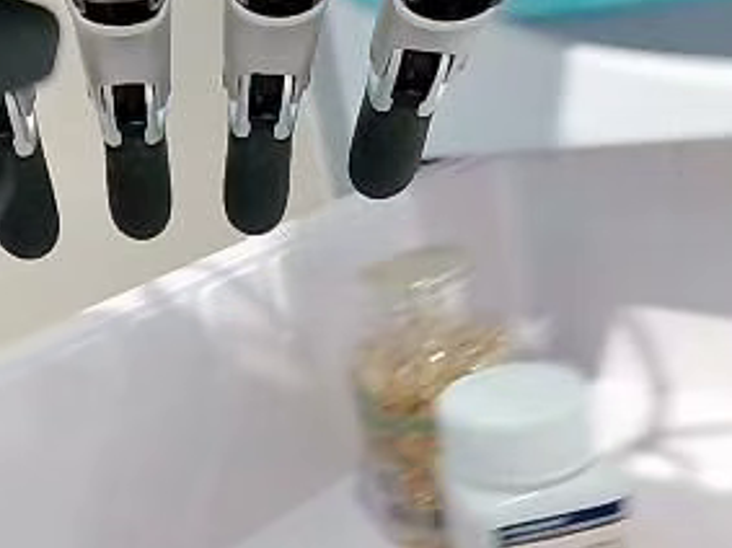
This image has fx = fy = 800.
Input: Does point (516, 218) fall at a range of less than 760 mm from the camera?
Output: yes
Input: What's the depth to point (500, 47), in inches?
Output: Point (500, 47) sits about 10.8 in away.
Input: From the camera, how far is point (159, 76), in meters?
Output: About 0.117 m.
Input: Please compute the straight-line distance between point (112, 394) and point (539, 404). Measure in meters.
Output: Best guess: 0.137 m.
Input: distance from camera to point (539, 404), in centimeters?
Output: The depth is 21.7 cm.
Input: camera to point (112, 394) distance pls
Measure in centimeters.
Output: About 25.9 cm from the camera.
